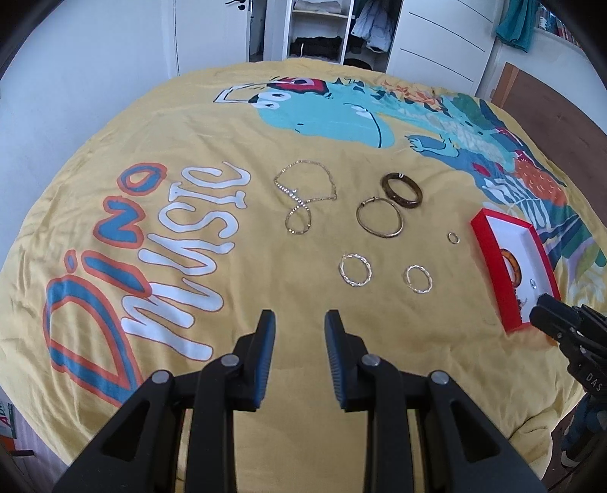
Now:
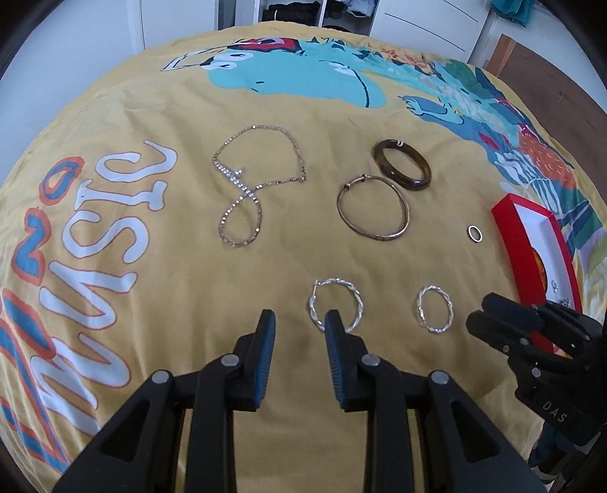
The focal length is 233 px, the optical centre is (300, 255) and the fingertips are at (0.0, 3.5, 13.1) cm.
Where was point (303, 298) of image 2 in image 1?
[336, 264]
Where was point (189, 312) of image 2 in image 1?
[270, 268]
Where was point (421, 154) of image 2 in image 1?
[416, 183]
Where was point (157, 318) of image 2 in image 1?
[250, 269]
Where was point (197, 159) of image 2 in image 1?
[263, 179]
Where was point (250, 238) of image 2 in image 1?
[304, 230]
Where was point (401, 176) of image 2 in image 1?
[399, 198]
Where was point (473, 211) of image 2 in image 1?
[454, 222]
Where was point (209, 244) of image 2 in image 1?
[280, 231]
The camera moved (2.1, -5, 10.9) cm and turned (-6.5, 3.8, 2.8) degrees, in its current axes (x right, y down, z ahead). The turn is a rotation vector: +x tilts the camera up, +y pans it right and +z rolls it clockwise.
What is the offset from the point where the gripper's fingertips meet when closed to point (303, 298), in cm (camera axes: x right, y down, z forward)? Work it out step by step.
Same point in image 1: (336, 264)
Lens distortion: small
Corrected for the turn = (336, 264) rotated by (6.5, -3.8, -2.8) degrees = (320, 236)
Shift in y = 236 - 298 = -62 px
Pixels from centre = 236 - 255 = -19 px
Depth = (focal length × move down - pixels from centre × move ahead) / shift = (233 × (-5) - (-19) × 10.9) / (-62) = (-1165 - (-207.1)) / (-62) = -957.9 / (-62) = 15.4 cm
Right of the camera = (x - centre x) × depth / focal length = (303 - 300) × 15.4 / 233 = 0.2 cm
Down from the camera = (y - centre y) × depth / focal length = (298 - 255) × 15.4 / 233 = 2.8 cm
From the fingertips = (right, down, depth) - fingertips = (0.2, 2.8, 15.4) - (0.0, 3.5, 13.1) = (0.2, -0.7, 2.3) cm
Between the fingers? no
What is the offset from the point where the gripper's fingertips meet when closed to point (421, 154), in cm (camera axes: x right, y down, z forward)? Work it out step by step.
Same point in image 1: (416, 183)
Lens distortion: noticeable, but triangulation still works here
Corrected for the turn = (416, 183) rotated by (6.5, -3.8, -2.8) degrees = (398, 150)
Shift in x = 398 - 421 = -23 px
Pixels from centre = 398 - 300 = 98 px
Depth = (focal length × move right - pixels from centre × move ahead) / shift = (233 × 2.1 - 98 × 10.9) / (-23) = (489.3 - 1068.2) / (-23) = -578.9 / (-23) = 25.2 cm
Right of the camera ≈ 15.6 cm
Down from the camera ≈ -13.1 cm
From the fingertips = (right, down, depth) - fingertips = (15.6, -13.1, 25.2) - (0.0, 3.5, 13.1) = (15.6, -16.6, 12.1) cm
Between the fingers? no
